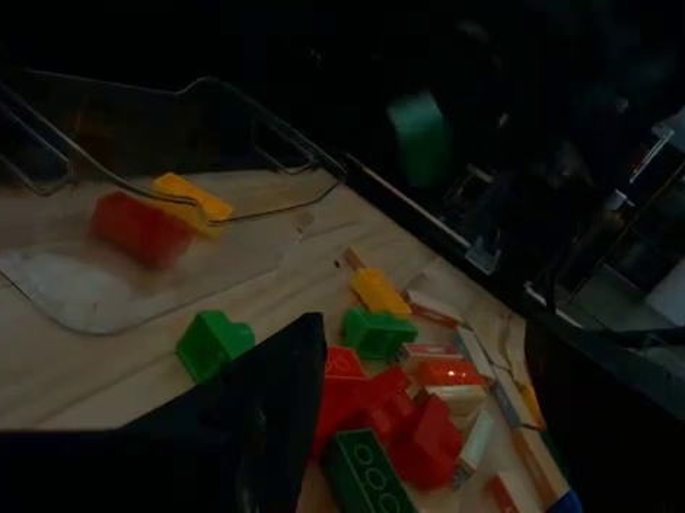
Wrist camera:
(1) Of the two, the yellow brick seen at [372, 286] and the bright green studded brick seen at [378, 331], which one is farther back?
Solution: yellow brick
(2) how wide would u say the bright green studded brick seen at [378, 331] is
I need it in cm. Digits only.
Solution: 4
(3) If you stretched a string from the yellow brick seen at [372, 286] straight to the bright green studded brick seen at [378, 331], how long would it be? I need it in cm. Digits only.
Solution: 10
